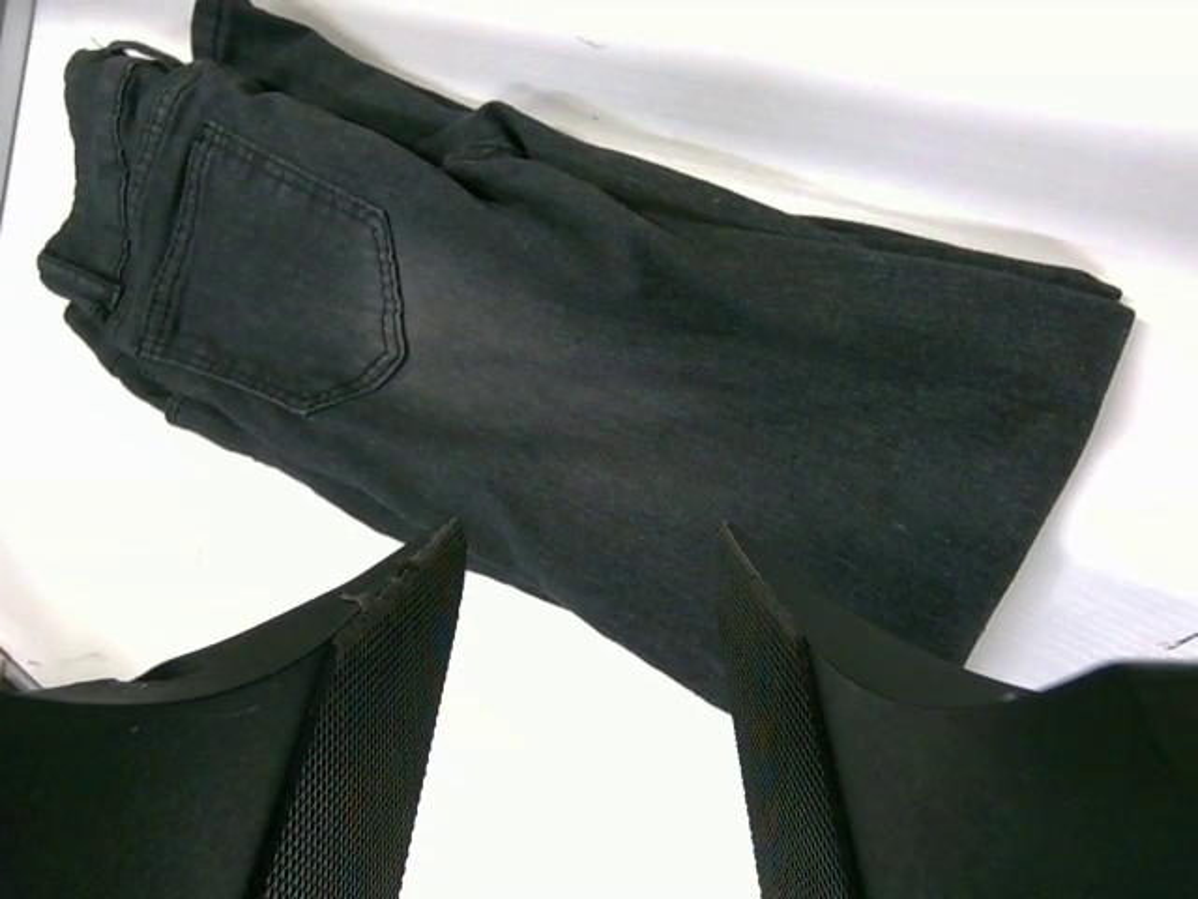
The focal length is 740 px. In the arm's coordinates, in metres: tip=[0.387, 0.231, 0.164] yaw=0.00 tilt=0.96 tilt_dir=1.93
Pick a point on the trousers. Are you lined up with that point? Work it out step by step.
Trousers: at (418, 300)
Where the gripper would land if it went straight down: (761, 500)
Gap right in the picture ≈ -0.147 m
Gap up in the picture ≈ 0.081 m
Picture right, in the arm's axes = (cos(yaw), sin(yaw)) = (cos(0.00), sin(0.00)) = (1.000, 0.000)
Picture up, in the arm's axes = (-sin(yaw), cos(yaw)) = (0.000, 1.000)
Move = gap right × picture right + gap up × picture up = -0.147 × (1.000, 0.000) + 0.081 × (0.000, 1.000) = (-0.147, 0.081) m
Goal = tip + move = (0.387, 0.231) + (-0.147, 0.081) = (0.240, 0.312) m
Distance to move = √((-0.147)² + 0.081²) = 0.168 m
Lined up (within 0.02 m)? 0.168 ≥ 0.02, so no
